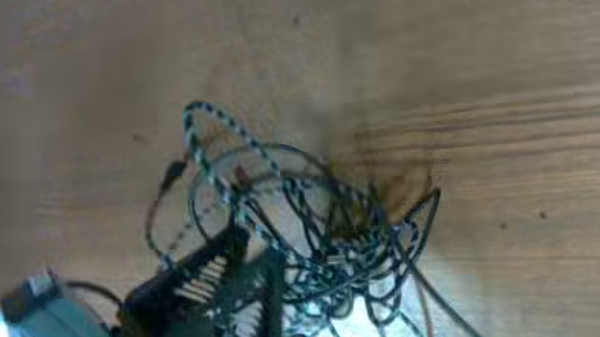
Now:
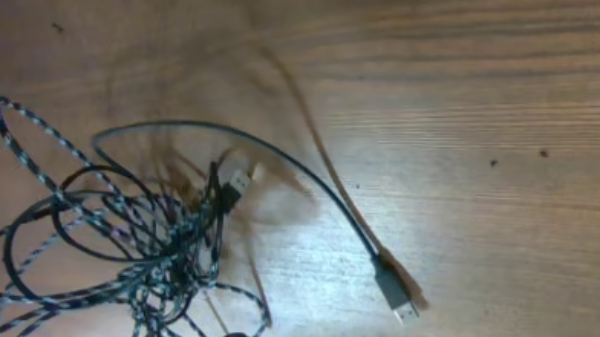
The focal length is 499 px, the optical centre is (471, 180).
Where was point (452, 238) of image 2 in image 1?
[473, 291]
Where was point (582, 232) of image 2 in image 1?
[581, 278]
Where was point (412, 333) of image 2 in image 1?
out of view
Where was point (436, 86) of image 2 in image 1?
[453, 166]
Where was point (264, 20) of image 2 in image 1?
[311, 121]
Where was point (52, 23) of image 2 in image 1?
[132, 132]
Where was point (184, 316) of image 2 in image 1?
out of view
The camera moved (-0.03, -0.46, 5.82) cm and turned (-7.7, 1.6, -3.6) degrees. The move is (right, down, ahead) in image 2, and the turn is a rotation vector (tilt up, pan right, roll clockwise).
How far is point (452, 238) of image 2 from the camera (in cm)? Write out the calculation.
Same point in image 1: (473, 291)
Lens distortion: small
Without the rotation = (473, 291) rotated by (7.7, -1.6, 3.6) degrees = (454, 222)
Shift in y = 222 − 238 = -16 px
Pixels from centre = 222 − 180 = 42 px
Depth = (focal length × move down − pixels from centre × move ahead) ÷ shift = (499 × (-0.46) − 42 × 5.82) ÷ (-16) = (-229.54 − 244.44) ÷ (-16) = -473.98 ÷ (-16) = 29.6 cm
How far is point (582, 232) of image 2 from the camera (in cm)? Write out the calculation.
Same point in image 1: (581, 278)
Lens distortion: small
Without the rotation = (581, 278) rotated by (7.7, -1.6, 3.6) degrees = (561, 216)
Shift in x = 561 − 582 = -21 px
Pixels from centre = 561 − 471 = 90 px
Depth = (focal length × move right − pixels from centre × move ahead) ÷ shift = (499 × (-0.03) − 90 × 5.82) ÷ (-21) = (-14.97 − 523.8) ÷ (-21) = -538.77 ÷ (-21) = 25.7 cm
